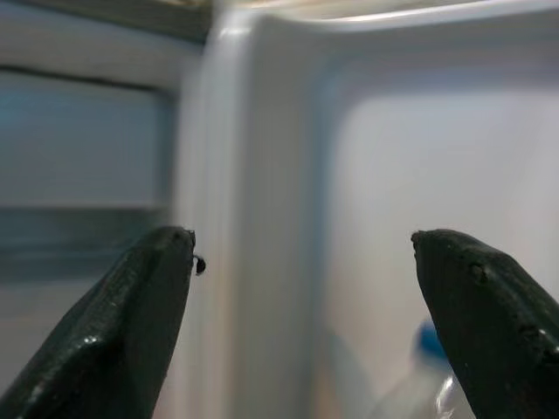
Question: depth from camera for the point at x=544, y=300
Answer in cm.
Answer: Its depth is about 6.4 cm.

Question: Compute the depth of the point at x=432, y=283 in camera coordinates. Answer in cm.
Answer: The camera is 9.3 cm from the point at x=432, y=283.

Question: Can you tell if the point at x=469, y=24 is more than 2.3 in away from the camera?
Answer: Yes

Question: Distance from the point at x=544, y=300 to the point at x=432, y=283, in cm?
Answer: The distance is about 3.0 cm.

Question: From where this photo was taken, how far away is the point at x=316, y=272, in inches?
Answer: Roughly 6.3 in.

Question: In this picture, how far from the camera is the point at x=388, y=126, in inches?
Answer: Looks like 5.7 in.

